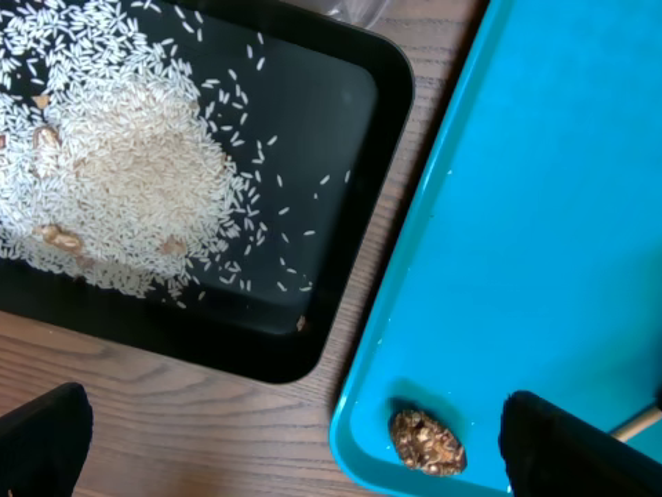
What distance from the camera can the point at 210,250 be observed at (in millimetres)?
261

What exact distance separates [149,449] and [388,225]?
0.744ft

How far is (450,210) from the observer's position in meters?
0.265

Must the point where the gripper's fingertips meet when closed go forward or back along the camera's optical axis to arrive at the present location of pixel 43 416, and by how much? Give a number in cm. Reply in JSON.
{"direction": "back", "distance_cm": 2.1}

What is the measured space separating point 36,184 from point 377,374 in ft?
0.775

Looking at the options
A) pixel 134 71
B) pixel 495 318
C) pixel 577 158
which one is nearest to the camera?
pixel 134 71

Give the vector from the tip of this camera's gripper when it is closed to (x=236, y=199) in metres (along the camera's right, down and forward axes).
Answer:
(-0.046, -0.062, 0.158)

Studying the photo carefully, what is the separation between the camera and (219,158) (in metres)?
0.245

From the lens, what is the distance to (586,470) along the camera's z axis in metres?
0.072

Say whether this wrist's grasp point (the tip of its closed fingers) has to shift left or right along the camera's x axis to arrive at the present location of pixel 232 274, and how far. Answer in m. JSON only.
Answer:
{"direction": "left", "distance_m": 0.052}

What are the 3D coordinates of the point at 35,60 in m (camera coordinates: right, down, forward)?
(-0.157, -0.100, 0.224)

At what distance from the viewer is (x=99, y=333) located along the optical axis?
0.801 feet

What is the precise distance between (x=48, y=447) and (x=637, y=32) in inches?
12.07

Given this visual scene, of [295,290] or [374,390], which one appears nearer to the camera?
[295,290]

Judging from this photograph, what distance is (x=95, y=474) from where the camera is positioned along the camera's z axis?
12.18 inches

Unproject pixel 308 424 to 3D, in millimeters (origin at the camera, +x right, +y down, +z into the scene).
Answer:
(-16, 121, 306)

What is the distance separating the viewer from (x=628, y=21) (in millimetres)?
242

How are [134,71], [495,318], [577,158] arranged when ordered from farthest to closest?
[495,318], [577,158], [134,71]

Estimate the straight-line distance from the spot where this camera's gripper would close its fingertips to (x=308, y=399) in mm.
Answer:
217

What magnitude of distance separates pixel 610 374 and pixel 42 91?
0.385 m

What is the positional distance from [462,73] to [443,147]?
37mm

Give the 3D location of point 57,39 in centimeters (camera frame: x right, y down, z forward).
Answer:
(-14.3, -10.9, 22.2)

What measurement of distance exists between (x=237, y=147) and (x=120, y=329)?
4.90 inches

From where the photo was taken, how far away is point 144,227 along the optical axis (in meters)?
0.253

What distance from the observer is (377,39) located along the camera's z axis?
0.200m

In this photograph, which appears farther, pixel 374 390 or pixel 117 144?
pixel 374 390

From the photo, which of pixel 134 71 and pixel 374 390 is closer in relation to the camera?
pixel 134 71
